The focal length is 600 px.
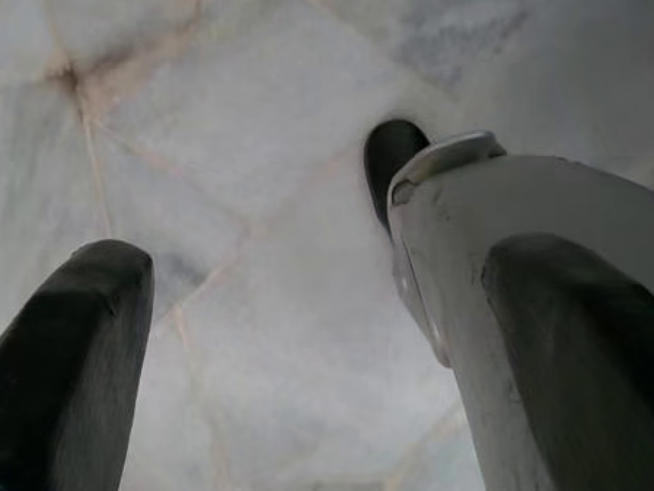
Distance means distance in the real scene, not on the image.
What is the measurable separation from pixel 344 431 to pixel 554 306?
597 mm

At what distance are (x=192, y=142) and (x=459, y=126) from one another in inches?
10.66

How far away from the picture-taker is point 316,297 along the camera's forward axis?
24.57 inches

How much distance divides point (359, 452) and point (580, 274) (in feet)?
1.977

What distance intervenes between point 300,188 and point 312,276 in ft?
0.305

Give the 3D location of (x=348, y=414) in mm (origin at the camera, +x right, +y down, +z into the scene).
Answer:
(23, 183, 646)

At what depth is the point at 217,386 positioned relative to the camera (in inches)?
25.46

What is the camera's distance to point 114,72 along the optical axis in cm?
58.7

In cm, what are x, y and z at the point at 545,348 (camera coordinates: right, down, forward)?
(3.0, 1.4, 8.3)

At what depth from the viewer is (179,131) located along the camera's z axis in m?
0.596

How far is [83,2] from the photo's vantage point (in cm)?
57.6

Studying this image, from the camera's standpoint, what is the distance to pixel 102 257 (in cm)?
8.8

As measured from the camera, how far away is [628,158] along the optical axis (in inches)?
23.27

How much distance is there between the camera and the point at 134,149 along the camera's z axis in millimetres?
600

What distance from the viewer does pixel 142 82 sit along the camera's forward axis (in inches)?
23.16

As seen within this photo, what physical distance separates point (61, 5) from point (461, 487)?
2.184ft

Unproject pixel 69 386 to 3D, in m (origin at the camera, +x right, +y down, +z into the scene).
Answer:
(-0.027, 0.015, 0.060)
